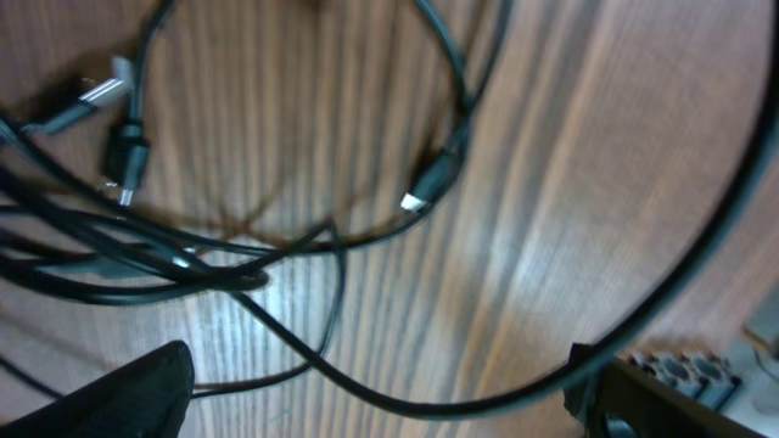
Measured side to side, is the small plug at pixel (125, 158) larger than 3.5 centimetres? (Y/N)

N

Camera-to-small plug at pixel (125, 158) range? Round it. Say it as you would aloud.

Thirteen centimetres

